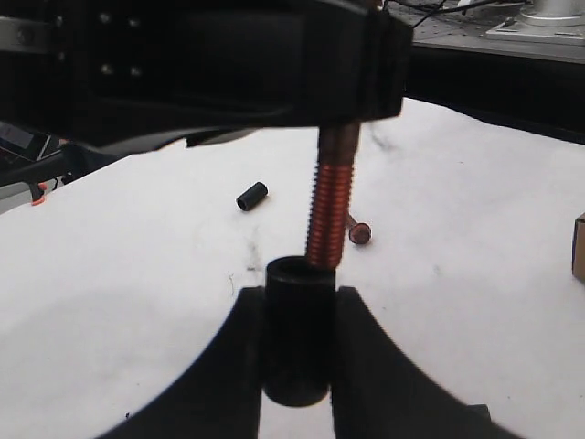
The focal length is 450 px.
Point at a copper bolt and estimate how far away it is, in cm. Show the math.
Pixel: (332, 200)
Opposite edges: (321, 267), (340, 126)
Size in pixels = √((340 - 321)² + (267 - 126)²) = 142 px
True size ≈ 3.5 cm
Depth = focal length · true size / size in pixels = 450 · 3.5 / 142 = 11.1 cm
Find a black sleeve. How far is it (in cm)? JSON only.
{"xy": [298, 343], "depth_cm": 10.5}
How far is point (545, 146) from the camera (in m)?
0.458
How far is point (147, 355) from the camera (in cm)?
34.5
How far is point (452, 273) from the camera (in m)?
0.344
